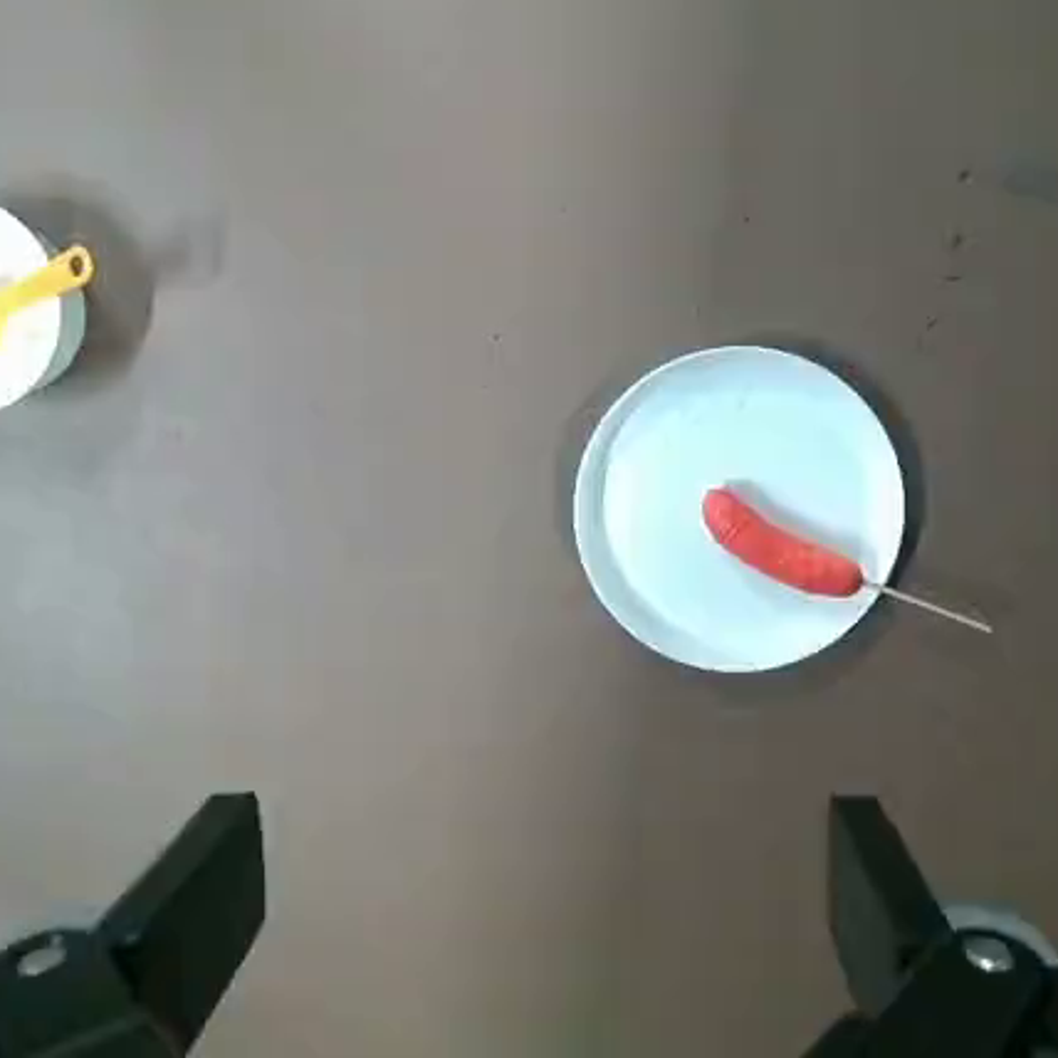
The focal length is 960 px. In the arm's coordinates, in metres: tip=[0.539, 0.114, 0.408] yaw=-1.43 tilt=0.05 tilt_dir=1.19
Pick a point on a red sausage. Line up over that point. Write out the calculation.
Red sausage: pixel (779, 552)
Going straight down, the gripper lands at: (622, 501)
Offset right in the image ~ 0.086 m
Offset up in the image ~ -0.026 m
Image right, in the arm's axes = (cos(yaw), sin(yaw)) = (cos(-1.43), sin(-1.43)) = (0.140, -0.990)
Image up, in the arm's axes = (-sin(yaw), cos(yaw)) = (0.990, 0.140)
Move = offset right * image right + offset up * image up = 0.086 * (0.140, -0.990) + (-0.026) * (0.990, 0.140) = (-0.014, -0.089) m
Goal = tip + move = (0.539, 0.114) + (-0.014, -0.089) = (0.525, 0.025) m
Distance to move = sqrt((-0.014)**2 + (-0.089)**2) = 0.090 m
Lined up before the move (within 0.02 m)? 0.090 >= 0.02, so no
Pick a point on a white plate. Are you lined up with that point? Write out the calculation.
White plate: pixel (752, 416)
Going straight down, the gripper lands at: (622, 501)
Offset right in the image ~ 0.073 m
Offset up in the image ~ 0.048 m
Image right, in the arm's axes = (cos(yaw), sin(yaw)) = (cos(-1.43), sin(-1.43)) = (0.140, -0.990)
Image up, in the arm's axes = (-sin(yaw), cos(yaw)) = (0.990, 0.140)
Move = offset right * image right + offset up * image up = 0.073 * (0.140, -0.990) + 0.048 * (0.990, 0.140) = (0.058, -0.066) m
Goal = tip + move = (0.539, 0.114) + (0.058, -0.066) = (0.597, 0.048) m
Distance to move = sqrt(0.058**2 + (-0.066)**2) = 0.088 m
Lined up (within 0.02 m)? 0.088 >= 0.02, so no
